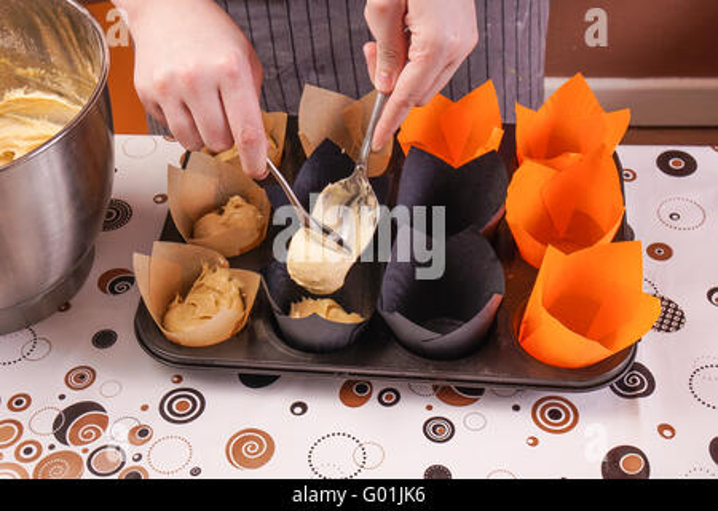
<question>Planning a pinch grasp: is the orange paper liner at pixel (587,305) narrower than the 0.04m finger gap?</question>
<answer>No</answer>
<question>please estimate depth for the metal spoon at pixel (358,184)
Give it in metres.</question>
<answer>~0.850m</answer>
<question>Let me know the length of the black muffin tin. Give it in metres.</question>
<answer>~0.342m</answer>
